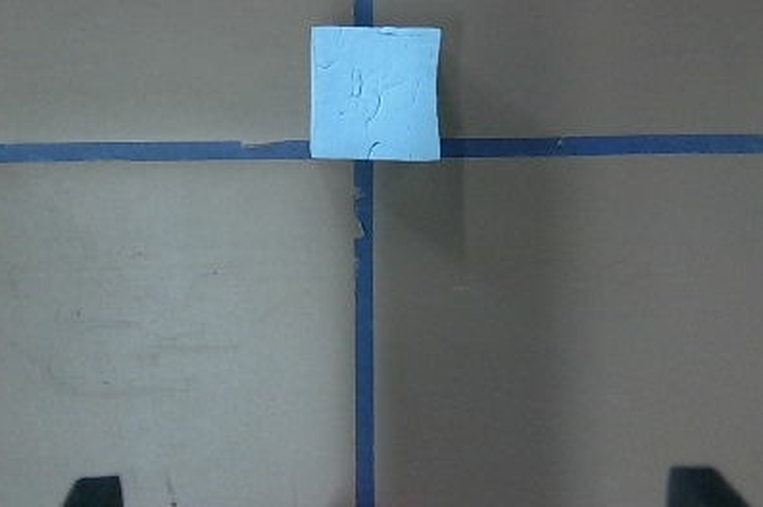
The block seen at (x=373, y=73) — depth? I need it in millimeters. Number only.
399

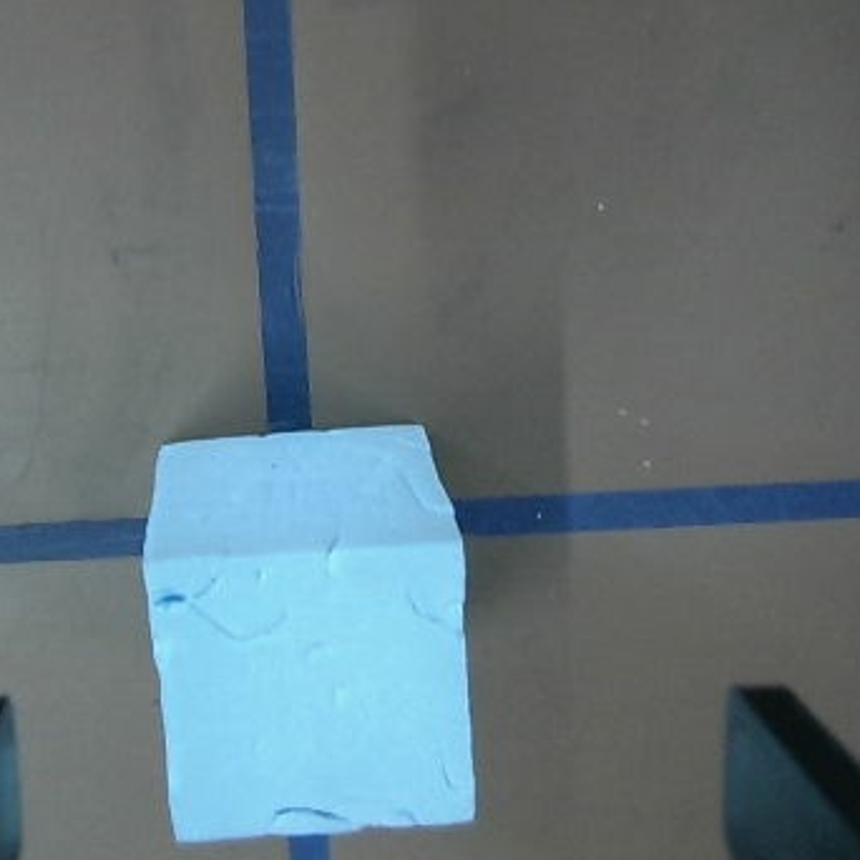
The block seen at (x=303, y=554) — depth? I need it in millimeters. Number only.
214

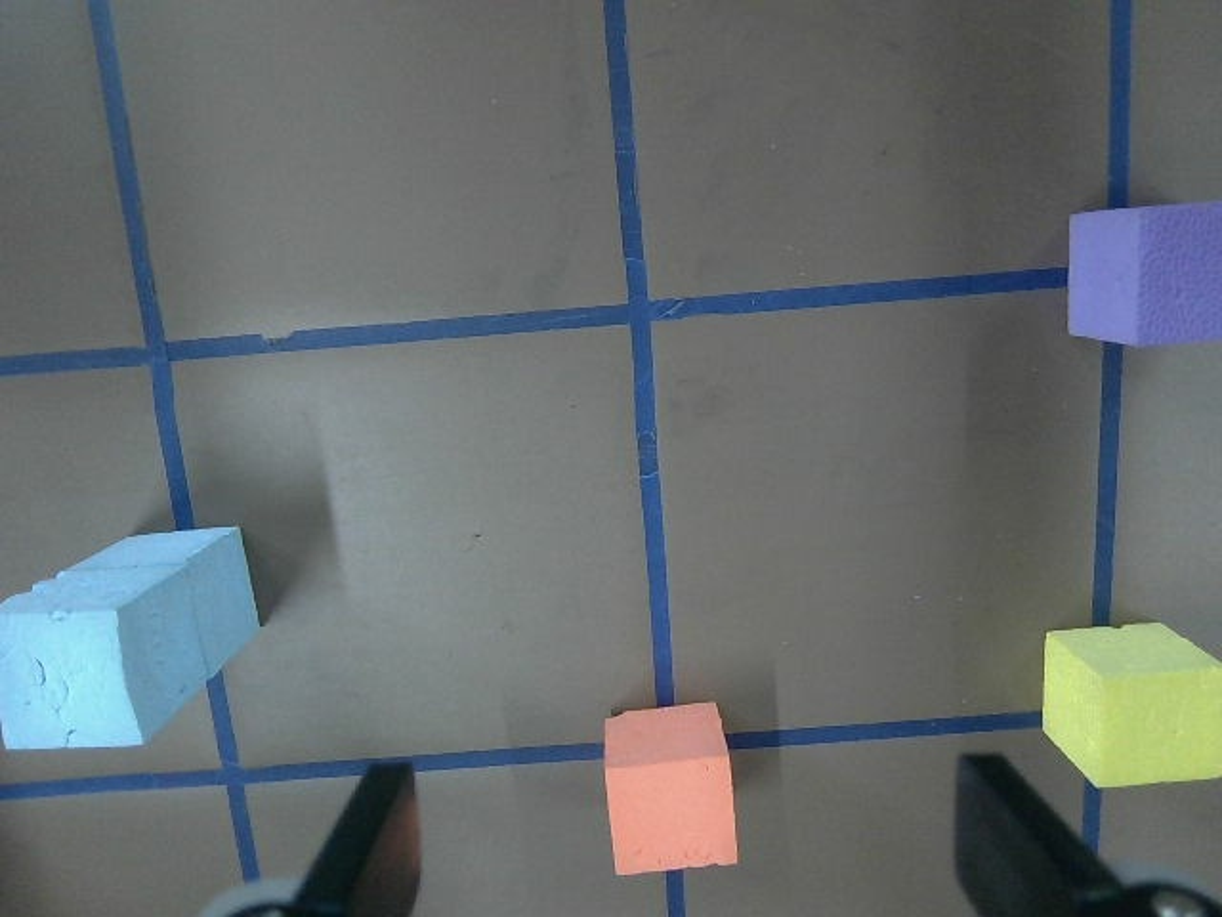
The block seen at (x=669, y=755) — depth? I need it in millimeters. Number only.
436

